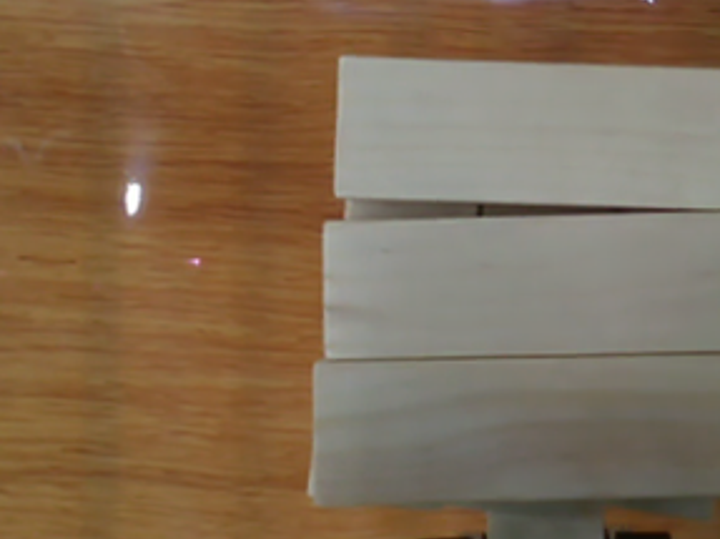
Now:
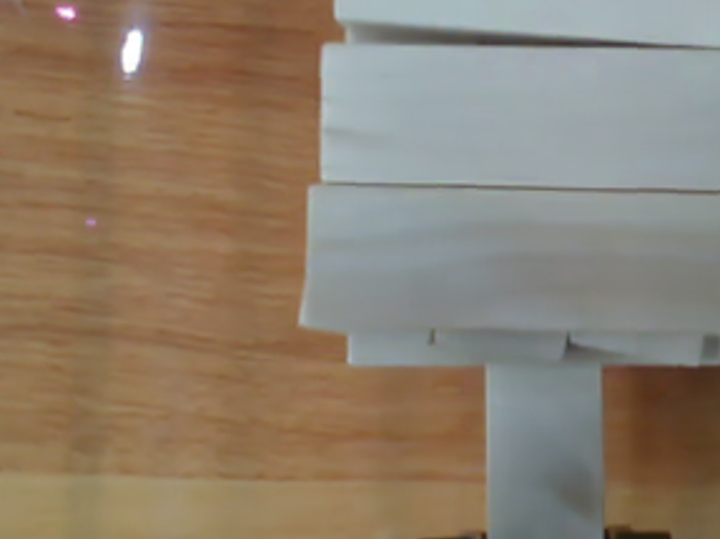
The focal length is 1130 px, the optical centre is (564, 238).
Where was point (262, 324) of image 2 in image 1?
[270, 459]
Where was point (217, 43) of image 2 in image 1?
[217, 180]
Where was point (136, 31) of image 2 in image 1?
[138, 171]
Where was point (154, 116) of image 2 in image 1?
[157, 255]
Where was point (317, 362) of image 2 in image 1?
hidden
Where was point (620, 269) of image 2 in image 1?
[627, 434]
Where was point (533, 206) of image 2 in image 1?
[537, 375]
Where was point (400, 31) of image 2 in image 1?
[399, 204]
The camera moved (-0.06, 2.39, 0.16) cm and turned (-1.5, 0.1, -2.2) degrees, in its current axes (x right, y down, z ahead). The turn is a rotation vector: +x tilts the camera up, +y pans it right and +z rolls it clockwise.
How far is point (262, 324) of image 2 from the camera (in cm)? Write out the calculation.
Same point in image 1: (270, 459)
Lens distortion: small
With the camera's turn undone = (270, 459) rotated by (1.5, -0.1, 2.2) degrees = (262, 417)
Shift in y = 417 − 324 = 93 px
Pixels from centre = 417 − 238 = 179 px
Depth = (focal length × move down − pixels from centre × move ahead) ÷ shift = (1130 × 2.39 − 179 × 0.16) ÷ 93 = (2700.7 − 28.64) ÷ 93 = 2672.06 ÷ 93 = 28.7 cm
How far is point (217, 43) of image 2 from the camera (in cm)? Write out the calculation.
Same point in image 1: (217, 180)
Lens distortion: small
With the camera's turn undone = (217, 180) rotated by (1.5, -0.1, 2.2) degrees = (217, 137)
Shift in y = 137 − 43 = 94 px
Pixels from centre = 137 − 238 = -101 px
Depth = (focal length × move down − pixels from centre × move ahead) ÷ shift = (1130 × 2.39 − (-101) × 0.16) ÷ 94 = (2700.7 − (-16.16)) ÷ 94 = 2716.86 ÷ 94 = 28.9 cm
